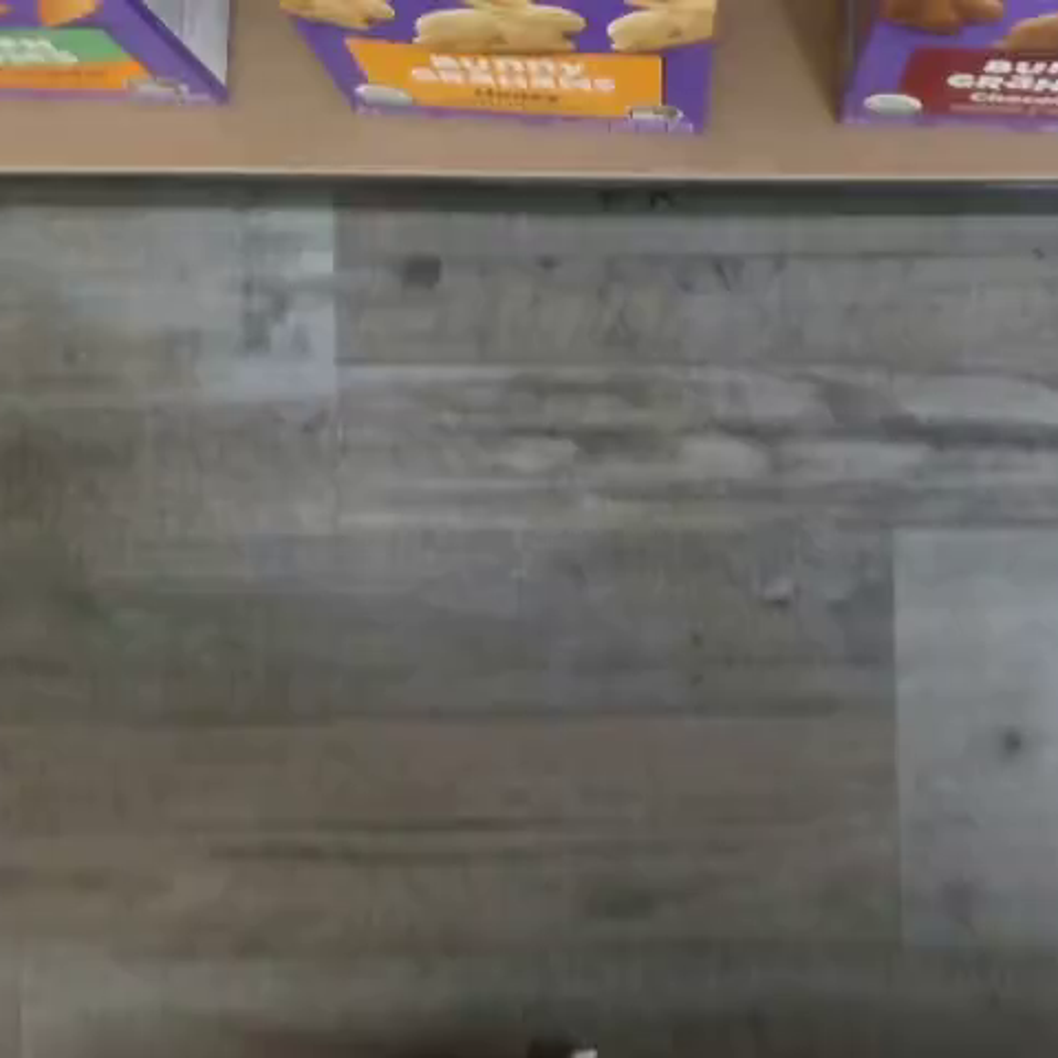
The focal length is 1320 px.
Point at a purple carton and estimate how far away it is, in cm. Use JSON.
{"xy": [627, 65], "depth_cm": 45.0}
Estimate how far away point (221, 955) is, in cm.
58.2
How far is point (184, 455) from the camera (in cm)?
58.5
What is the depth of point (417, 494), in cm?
58.7
